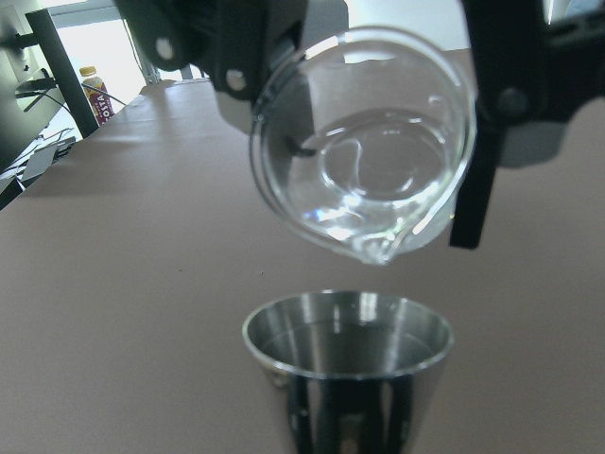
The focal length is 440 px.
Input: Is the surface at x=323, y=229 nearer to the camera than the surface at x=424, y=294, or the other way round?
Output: The surface at x=323, y=229
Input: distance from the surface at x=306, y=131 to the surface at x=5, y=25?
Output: ~916 mm
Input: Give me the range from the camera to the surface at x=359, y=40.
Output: ~124 mm
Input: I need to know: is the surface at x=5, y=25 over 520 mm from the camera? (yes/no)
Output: Yes
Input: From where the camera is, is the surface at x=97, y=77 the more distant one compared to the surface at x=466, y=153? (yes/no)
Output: Yes
